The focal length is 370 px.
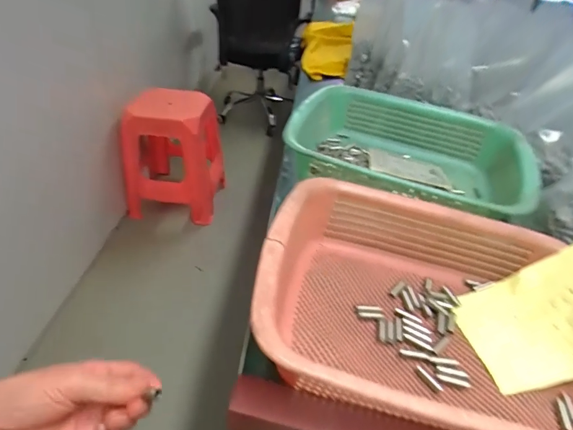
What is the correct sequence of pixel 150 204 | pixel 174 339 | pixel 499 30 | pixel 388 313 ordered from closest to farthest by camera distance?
pixel 388 313 < pixel 499 30 < pixel 174 339 < pixel 150 204

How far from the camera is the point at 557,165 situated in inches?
18.75

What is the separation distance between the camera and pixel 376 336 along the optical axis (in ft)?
1.10

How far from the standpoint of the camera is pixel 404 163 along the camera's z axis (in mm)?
538

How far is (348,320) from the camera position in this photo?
344 millimetres

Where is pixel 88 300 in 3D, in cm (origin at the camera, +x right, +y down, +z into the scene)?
(-78.2, 33.6, 144.9)

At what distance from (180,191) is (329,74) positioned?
2.913 feet

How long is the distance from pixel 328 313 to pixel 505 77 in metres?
0.50

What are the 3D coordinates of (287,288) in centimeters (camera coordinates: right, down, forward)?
(0.1, 6.8, 34.3)

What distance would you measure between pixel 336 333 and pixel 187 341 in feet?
4.07

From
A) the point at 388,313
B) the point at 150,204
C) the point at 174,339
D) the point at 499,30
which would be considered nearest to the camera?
the point at 388,313

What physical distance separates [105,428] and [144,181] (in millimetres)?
1385

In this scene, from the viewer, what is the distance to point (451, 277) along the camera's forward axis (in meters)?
0.40

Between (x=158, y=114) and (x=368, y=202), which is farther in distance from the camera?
(x=158, y=114)

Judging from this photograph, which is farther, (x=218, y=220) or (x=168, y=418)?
(x=218, y=220)

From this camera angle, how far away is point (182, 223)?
5.340ft

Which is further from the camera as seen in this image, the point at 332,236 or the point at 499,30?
the point at 499,30

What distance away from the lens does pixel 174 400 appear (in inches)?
52.81

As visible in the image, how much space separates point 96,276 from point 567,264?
1.57 meters

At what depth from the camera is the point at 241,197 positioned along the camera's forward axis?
5.988 feet

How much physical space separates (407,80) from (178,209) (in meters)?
1.22

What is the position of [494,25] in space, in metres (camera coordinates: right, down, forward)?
(0.311, -0.284, 0.550)

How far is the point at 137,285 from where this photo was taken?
1.48m
